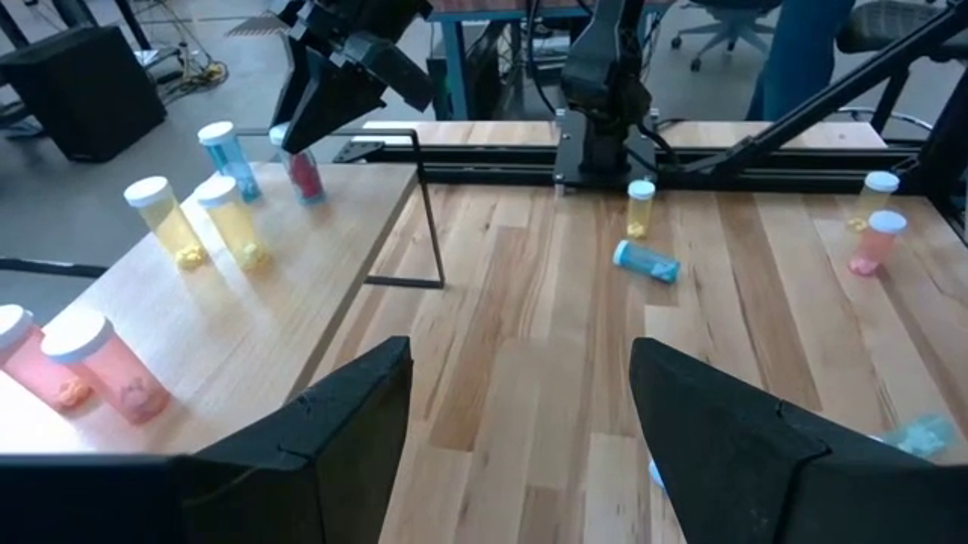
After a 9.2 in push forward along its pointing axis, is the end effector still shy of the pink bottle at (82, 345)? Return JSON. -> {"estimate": false}
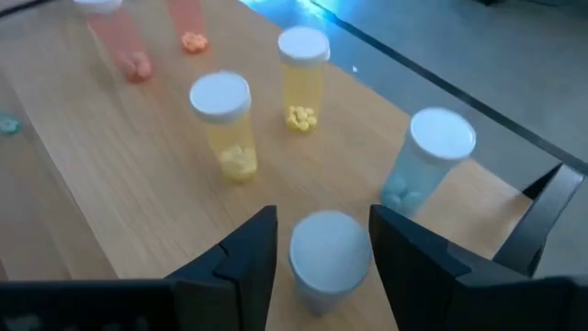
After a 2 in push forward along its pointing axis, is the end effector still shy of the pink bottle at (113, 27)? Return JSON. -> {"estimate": true}
